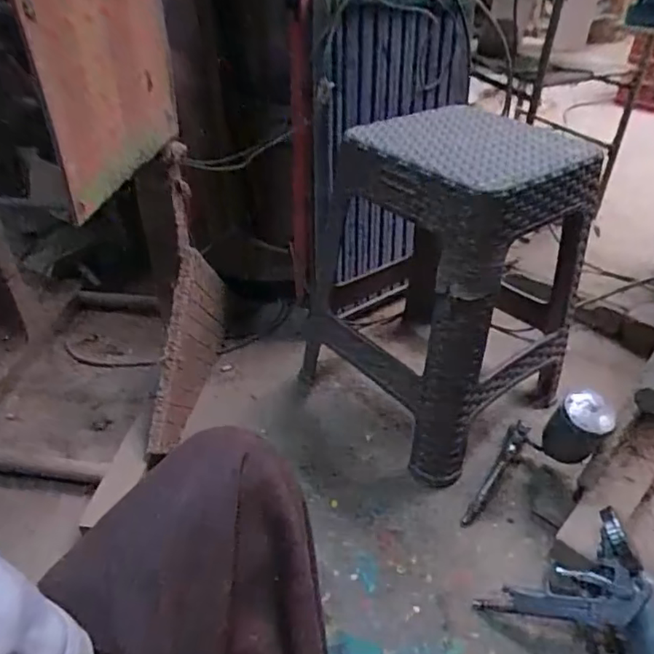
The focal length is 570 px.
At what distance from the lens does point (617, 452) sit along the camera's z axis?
0.908 metres

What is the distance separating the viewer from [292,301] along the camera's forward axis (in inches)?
53.99

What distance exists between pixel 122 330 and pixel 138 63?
64.7 centimetres

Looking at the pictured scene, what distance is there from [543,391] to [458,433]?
0.319m

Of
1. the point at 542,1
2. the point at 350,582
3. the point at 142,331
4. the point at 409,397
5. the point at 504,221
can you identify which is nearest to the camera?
the point at 504,221

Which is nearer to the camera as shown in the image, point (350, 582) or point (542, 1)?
point (350, 582)

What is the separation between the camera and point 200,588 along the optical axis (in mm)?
451

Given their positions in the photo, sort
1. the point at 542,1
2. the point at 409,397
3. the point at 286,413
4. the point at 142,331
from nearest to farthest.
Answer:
the point at 409,397 → the point at 286,413 → the point at 142,331 → the point at 542,1

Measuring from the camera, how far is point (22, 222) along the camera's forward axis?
158.2 cm

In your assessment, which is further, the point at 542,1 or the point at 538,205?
the point at 542,1

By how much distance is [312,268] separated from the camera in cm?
136.1

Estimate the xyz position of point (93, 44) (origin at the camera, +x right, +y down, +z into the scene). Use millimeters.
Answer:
(-258, -312, 634)

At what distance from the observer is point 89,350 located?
4.067 ft

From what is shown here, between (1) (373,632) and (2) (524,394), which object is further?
(2) (524,394)

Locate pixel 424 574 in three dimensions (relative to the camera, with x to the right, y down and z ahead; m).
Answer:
(0.138, 0.351, 0.813)

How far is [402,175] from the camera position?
2.663 ft

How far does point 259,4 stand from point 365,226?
20.14 inches

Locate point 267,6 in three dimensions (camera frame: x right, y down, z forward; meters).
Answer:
(-0.124, -0.669, 1.199)

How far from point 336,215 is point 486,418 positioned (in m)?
0.532

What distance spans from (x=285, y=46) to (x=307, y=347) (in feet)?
2.090

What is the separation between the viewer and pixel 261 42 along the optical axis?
49.68 inches

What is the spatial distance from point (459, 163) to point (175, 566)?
62.0 cm

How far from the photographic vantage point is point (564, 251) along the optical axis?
957mm
